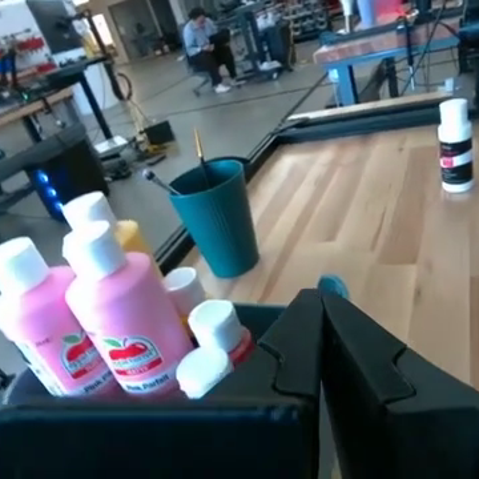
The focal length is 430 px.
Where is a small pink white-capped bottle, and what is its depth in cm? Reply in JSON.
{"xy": [116, 297], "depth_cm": 22.1}
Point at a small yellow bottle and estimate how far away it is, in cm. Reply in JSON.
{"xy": [87, 208], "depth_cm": 26.6}
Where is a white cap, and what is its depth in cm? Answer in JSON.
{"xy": [16, 268], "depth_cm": 23.0}
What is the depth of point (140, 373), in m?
0.24
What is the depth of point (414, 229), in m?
0.45
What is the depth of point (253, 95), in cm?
511.8
